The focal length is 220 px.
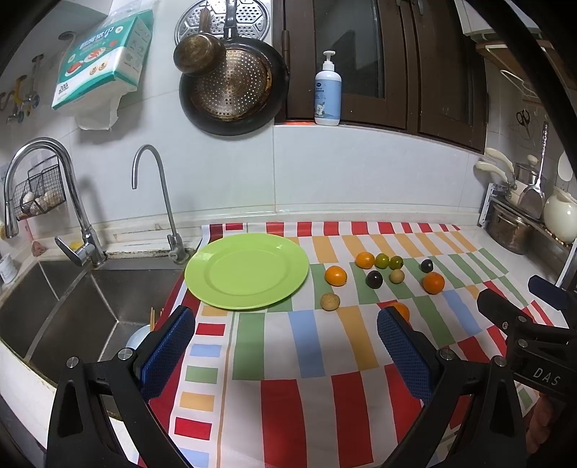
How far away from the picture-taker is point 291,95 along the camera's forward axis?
0.45 meters

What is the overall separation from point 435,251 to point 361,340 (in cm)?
33.8

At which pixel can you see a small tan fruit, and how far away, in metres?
[330, 301], 0.308 metres

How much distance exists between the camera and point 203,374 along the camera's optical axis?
0.22m

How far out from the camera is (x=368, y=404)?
0.18m

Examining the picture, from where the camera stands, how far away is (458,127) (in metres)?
0.48

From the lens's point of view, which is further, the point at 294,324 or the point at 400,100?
the point at 400,100

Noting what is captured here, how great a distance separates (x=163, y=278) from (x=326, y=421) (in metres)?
0.43

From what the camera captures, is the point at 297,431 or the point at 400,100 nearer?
the point at 297,431

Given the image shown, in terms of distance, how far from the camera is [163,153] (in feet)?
1.40

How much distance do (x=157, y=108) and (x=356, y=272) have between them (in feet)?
1.82

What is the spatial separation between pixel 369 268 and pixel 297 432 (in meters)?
0.31

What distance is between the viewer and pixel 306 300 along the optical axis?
33.5 cm

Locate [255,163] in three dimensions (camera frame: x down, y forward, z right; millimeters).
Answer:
(-180, 467, -69)

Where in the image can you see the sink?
(54,299)

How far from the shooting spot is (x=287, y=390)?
20.7 cm

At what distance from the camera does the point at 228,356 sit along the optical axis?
245mm

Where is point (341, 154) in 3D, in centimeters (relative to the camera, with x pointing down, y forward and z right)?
(-20.6, 47.0, 12.7)

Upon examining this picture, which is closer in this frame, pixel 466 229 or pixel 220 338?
pixel 220 338
